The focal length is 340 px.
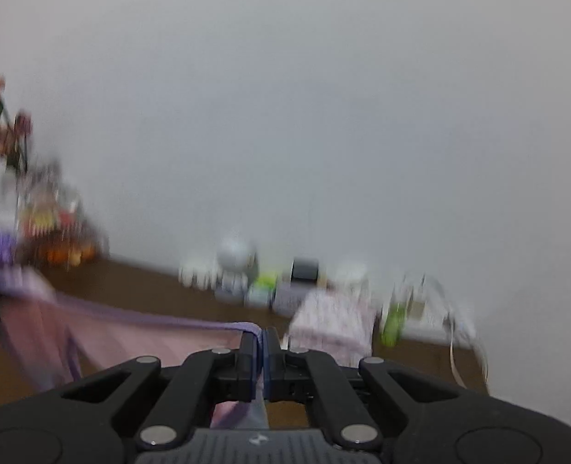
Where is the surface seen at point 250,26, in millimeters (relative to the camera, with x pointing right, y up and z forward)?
(-61, 405, 585)

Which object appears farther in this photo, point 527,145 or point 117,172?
point 117,172

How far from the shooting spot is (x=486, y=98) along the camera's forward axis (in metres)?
0.50

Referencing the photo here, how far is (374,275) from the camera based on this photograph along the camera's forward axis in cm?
64.7

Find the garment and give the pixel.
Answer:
(114, 336)

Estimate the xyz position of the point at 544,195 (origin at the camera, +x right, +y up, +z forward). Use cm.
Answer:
(47.6, 7.3, 49.5)

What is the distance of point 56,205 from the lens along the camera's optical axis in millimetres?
742

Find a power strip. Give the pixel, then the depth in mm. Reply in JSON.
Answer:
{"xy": [454, 322], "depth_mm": 582}

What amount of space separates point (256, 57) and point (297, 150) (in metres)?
0.20

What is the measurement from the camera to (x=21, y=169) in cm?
72.6

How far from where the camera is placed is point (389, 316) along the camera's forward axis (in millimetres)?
587

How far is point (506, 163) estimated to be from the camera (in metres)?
0.51

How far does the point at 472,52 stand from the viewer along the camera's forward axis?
0.48 m

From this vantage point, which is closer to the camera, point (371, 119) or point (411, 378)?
point (411, 378)

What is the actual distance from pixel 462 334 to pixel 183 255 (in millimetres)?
623

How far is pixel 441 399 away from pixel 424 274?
591 millimetres

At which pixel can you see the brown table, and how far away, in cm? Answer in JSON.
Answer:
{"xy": [151, 290], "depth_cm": 68.7}

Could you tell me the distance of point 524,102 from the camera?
1.545ft

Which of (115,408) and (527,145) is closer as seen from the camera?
(115,408)

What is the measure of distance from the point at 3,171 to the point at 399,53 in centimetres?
125.3
